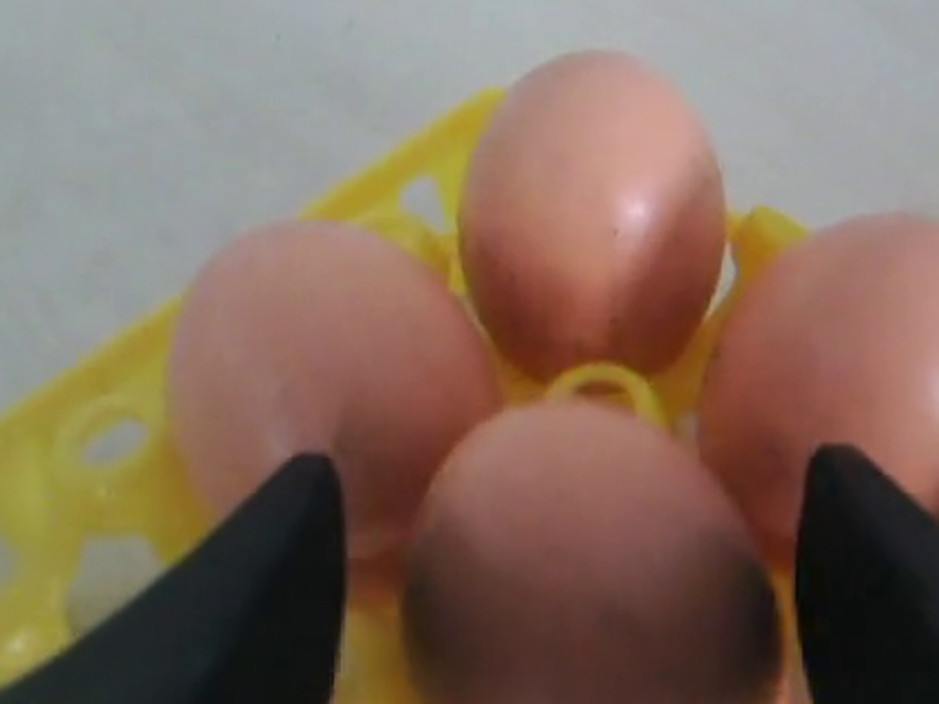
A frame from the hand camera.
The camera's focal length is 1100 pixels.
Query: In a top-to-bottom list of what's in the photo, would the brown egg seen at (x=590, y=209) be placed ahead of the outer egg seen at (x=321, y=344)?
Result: Yes.
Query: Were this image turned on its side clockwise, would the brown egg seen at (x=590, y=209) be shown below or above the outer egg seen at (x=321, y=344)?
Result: Below.
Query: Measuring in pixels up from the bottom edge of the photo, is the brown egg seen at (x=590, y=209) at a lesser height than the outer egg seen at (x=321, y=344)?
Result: No.
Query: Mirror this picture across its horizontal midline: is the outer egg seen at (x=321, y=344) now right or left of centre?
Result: Left.
